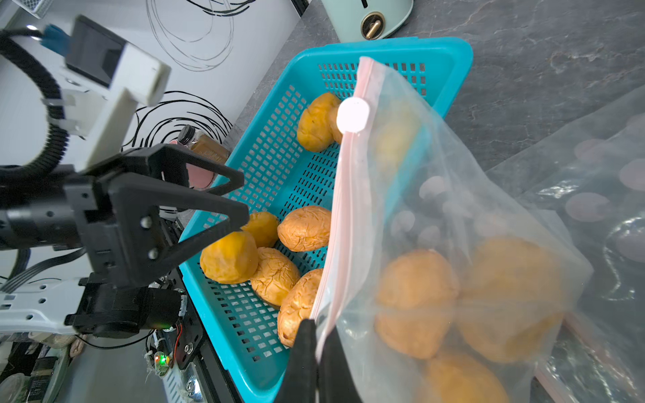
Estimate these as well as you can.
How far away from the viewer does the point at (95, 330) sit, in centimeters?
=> It's roughly 31.6cm from the lens.
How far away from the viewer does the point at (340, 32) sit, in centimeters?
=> 40.5cm from the camera.
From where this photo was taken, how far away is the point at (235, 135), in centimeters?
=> Depth: 59.2cm.
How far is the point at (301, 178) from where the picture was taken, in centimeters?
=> 40.2cm.
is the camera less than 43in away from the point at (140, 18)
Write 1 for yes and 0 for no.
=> 1
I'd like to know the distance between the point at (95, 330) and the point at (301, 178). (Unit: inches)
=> 14.2in or so.
